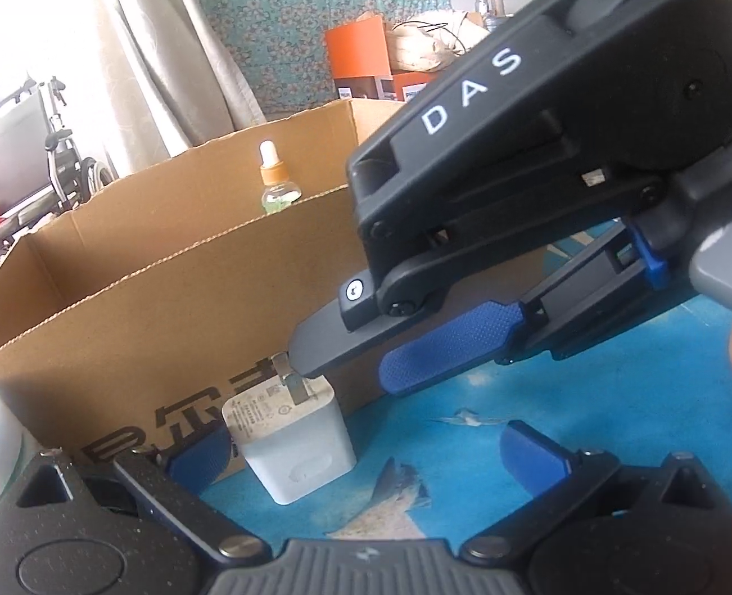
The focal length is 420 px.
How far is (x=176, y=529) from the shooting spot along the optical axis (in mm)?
64

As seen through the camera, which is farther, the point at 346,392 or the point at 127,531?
the point at 346,392

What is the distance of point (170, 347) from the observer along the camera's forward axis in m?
0.16

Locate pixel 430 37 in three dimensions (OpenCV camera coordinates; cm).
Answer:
(22.7, -93.4, 128.1)

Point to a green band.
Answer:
[14, 474]

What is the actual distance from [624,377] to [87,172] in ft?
5.60

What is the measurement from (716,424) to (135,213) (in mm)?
449

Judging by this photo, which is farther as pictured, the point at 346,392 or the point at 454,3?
the point at 454,3

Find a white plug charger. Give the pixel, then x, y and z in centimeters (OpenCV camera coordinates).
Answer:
[301, 446], at (-2.7, 6.1, 16.4)

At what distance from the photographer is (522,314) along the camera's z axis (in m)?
0.15

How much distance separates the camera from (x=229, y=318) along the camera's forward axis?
0.563ft

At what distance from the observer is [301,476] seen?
0.17 metres

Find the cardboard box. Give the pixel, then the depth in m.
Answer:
(138, 330), 0.151 m

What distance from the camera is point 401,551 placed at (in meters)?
0.06

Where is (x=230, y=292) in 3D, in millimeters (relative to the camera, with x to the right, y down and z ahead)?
(-55, -3, 166)

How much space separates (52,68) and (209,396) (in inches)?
77.19

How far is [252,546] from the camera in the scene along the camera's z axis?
0.06 metres

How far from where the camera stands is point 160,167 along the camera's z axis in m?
0.32

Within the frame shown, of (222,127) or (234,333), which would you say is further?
(222,127)

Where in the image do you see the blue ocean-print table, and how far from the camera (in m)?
(615,398), 0.193 m

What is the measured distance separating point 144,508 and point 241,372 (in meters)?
0.12
